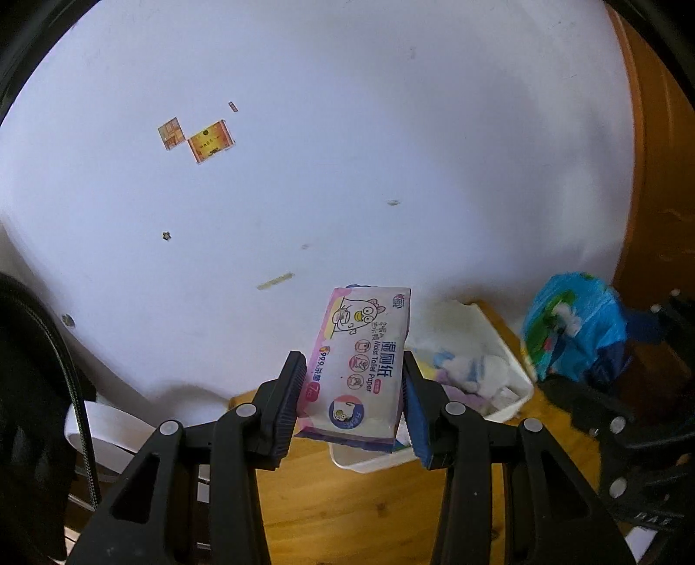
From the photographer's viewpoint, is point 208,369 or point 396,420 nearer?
point 396,420

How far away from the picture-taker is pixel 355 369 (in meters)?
0.102

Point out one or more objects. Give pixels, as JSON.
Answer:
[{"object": "white bin", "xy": [516, 370]}]

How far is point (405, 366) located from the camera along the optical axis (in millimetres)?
102

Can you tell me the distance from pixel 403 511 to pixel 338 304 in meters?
0.375

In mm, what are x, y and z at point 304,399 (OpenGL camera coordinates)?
(-16, -42, -96)

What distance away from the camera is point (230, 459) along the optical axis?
0.052 metres

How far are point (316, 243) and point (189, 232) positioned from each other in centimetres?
20.1

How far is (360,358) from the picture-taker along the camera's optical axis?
10.5cm

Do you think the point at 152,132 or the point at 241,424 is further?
the point at 152,132

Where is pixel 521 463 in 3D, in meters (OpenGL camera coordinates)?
(0.048, -0.047, -0.049)

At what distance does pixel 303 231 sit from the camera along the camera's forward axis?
39.1 cm

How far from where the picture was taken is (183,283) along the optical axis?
0.397 metres

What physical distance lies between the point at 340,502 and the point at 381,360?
1.283 ft

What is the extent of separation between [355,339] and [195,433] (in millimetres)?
73

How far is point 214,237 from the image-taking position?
14.49 inches

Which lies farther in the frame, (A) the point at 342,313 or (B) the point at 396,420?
(A) the point at 342,313

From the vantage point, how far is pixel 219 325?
45.7 cm
